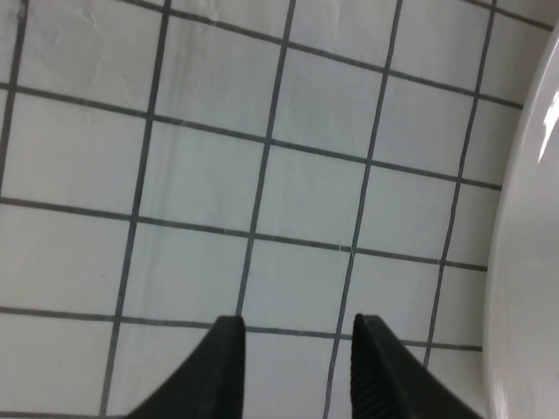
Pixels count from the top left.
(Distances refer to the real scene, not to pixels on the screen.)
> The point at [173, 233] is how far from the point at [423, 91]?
Roughly 12.8 cm.
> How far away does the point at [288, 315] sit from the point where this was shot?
Roughly 22.8 cm.
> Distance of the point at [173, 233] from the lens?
Roughly 20.9 cm.
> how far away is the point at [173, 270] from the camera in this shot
Roughly 21.1 cm.
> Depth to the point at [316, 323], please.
Roughly 23.2 cm.
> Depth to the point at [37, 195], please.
Roughly 19.2 cm.
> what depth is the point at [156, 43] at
Roughly 20.1 cm.
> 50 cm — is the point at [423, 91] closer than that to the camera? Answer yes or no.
Yes.
